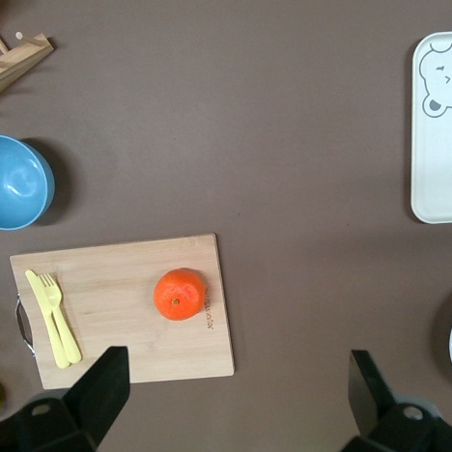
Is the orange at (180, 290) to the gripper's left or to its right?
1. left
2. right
1
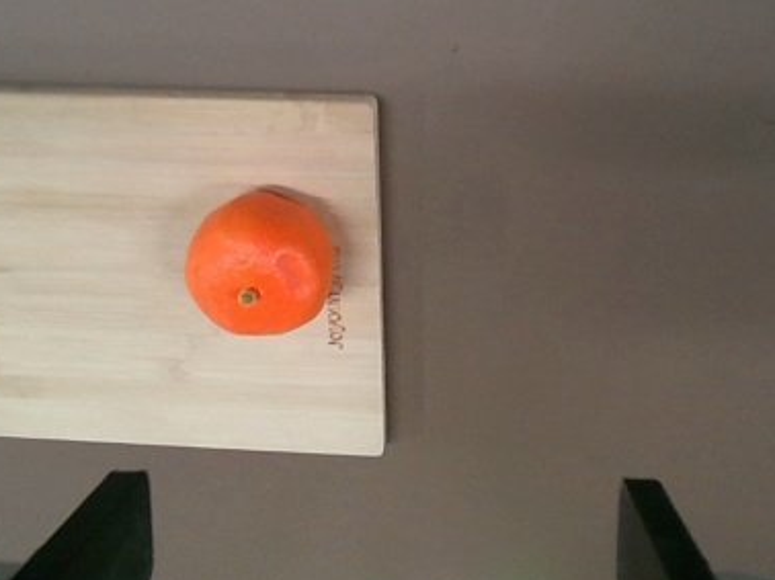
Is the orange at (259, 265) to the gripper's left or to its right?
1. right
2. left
2
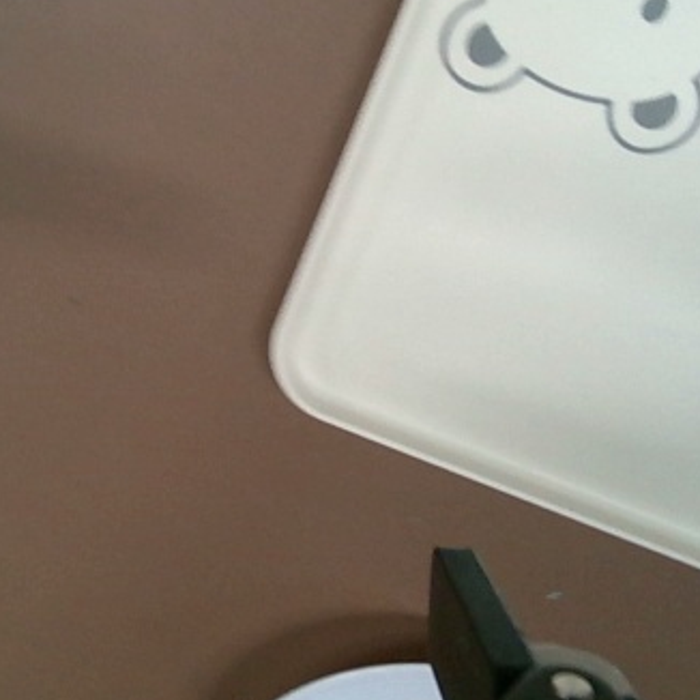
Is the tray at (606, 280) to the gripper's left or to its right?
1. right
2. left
1
